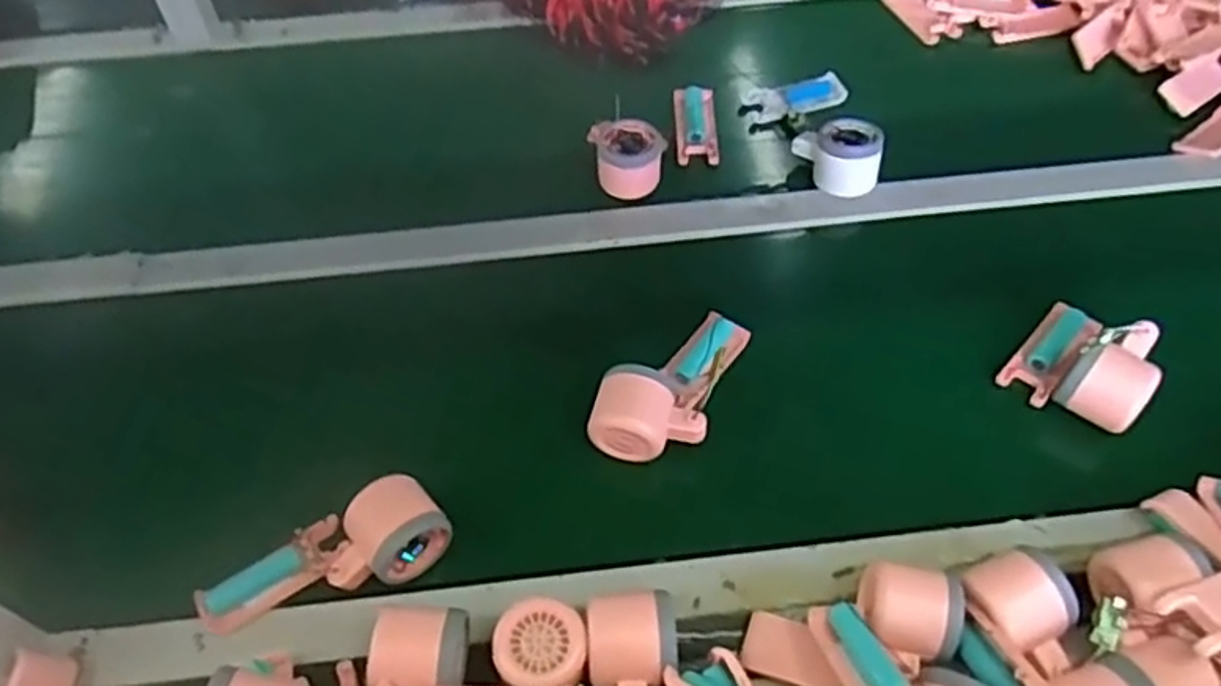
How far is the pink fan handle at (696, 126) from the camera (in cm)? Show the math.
Edge pixels: (704, 87), (709, 165)
Physical size ≈ 7.8 cm
Size in pixels = √((709 - 704)² + (165 - 87)²) = 78 px
Focal length ≈ 900 px
Depth = focal length · physical size / size in pixels = 900 · 7.8 / 78 = 90.0 cm
